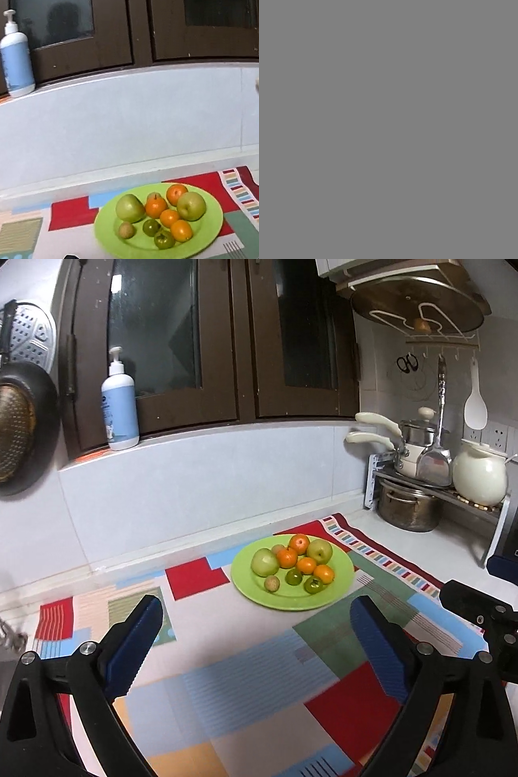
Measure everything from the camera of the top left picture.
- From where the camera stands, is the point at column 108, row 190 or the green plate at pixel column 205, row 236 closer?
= green plate at pixel column 205, row 236
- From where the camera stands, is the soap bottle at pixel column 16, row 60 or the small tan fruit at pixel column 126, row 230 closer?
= small tan fruit
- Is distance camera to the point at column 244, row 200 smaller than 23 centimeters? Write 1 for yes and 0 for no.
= 0
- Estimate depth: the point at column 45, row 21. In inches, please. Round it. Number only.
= 20
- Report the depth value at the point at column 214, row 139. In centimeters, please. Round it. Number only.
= 53
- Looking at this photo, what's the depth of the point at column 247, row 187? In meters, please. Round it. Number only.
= 0.46
